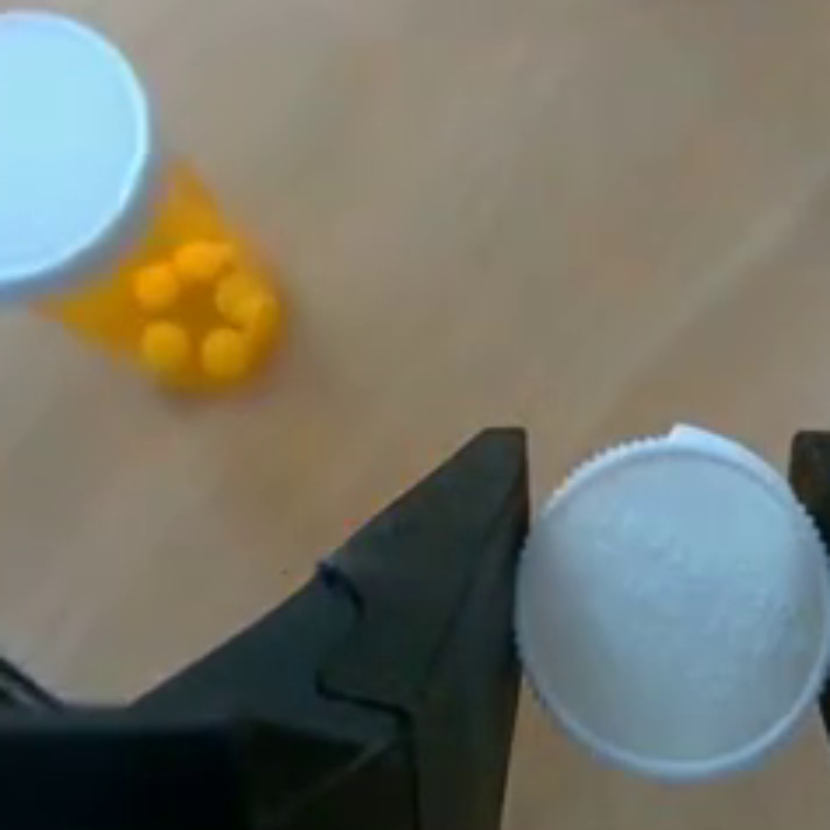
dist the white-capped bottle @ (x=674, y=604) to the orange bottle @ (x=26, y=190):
0.06 m
